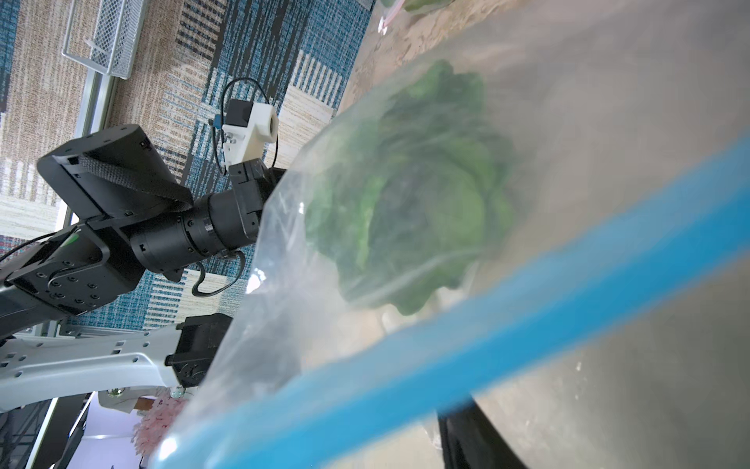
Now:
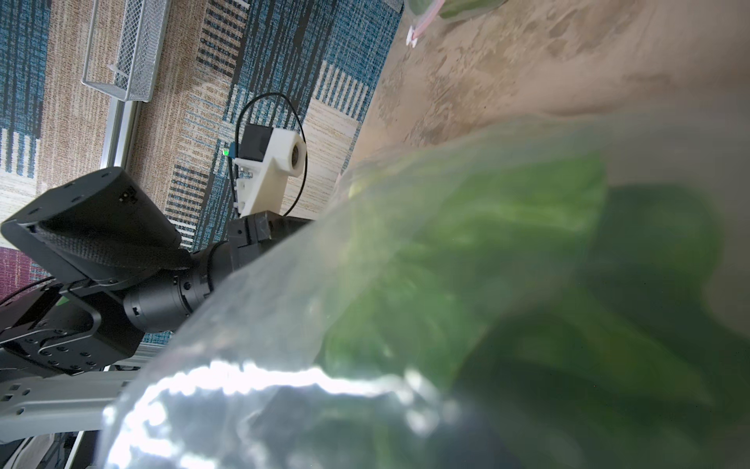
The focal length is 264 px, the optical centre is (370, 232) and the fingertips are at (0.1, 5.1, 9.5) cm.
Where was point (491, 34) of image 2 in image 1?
[444, 25]
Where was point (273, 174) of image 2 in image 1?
[256, 139]
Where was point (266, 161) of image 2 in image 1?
[249, 127]
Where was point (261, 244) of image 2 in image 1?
[257, 182]
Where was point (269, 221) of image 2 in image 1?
[261, 165]
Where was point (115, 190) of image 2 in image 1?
[136, 137]
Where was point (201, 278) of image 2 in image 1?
[203, 219]
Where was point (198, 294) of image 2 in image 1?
[201, 231]
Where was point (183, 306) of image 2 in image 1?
[187, 241]
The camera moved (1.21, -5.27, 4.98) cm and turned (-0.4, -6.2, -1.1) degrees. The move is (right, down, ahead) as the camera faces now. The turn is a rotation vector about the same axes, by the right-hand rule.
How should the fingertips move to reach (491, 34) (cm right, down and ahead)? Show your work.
Same point in image 1: (444, 25)
Lens distortion: small, but non-square pixels can throw off triangulation
Depth by eye ≈ 21.9 cm
Right of the camera ≈ 10.0 cm
Down from the camera ≈ -15.3 cm
From the fingertips = (right, down, depth) - fingertips = (10.0, -15.3, 21.9) - (0.1, 5.1, 9.5) = (9.9, -20.4, 12.4) cm
Is that point where the fingertips would close? no
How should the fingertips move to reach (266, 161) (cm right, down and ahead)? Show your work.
Same point in image 1: (249, 127)
Lens distortion: small, but non-square pixels can throw off triangulation
Depth by eye ≈ 21.8 cm
Right of the camera ≈ -8.6 cm
Down from the camera ≈ -5.5 cm
From the fingertips = (right, down, depth) - fingertips = (-8.6, -5.5, 21.8) - (0.1, 5.1, 9.5) = (-8.7, -10.6, 12.3) cm
Is that point where the fingertips would close? no
